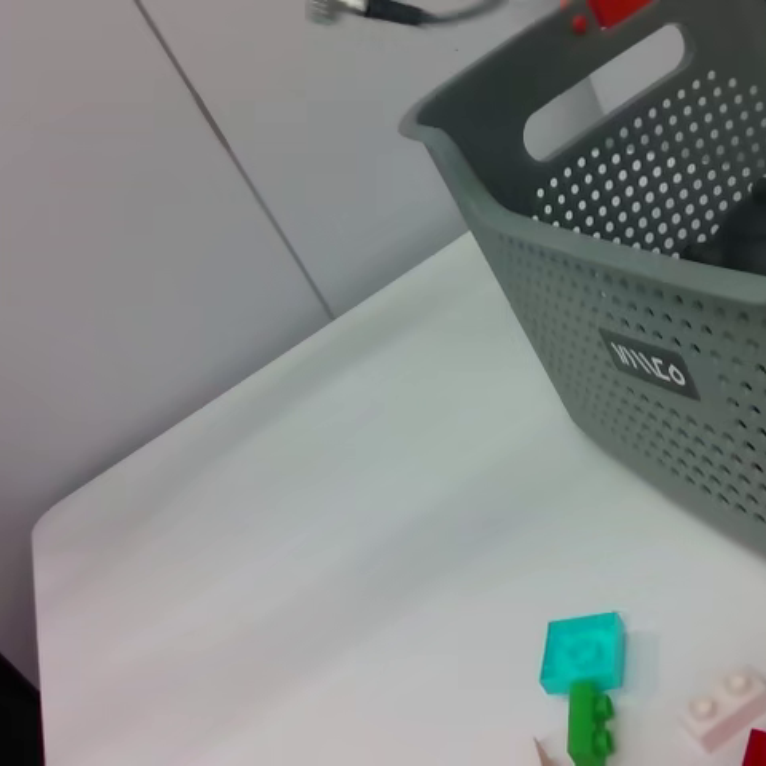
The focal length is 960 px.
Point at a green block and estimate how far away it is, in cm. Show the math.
Pixel: (589, 726)
Endpoints: (568, 722), (608, 722)
Span in the image = 608 - 568 = 40 px
Physical span ~ 1.5 cm
Distance = focal length * physical span / span in the image = 960 * 1.5 / 40 = 36.0 cm
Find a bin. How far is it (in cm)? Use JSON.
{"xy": [746, 367], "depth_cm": 31.3}
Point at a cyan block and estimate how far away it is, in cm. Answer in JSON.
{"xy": [584, 655], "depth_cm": 39.8}
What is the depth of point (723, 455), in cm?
36.7
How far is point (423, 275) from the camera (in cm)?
83.3
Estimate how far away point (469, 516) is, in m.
0.53
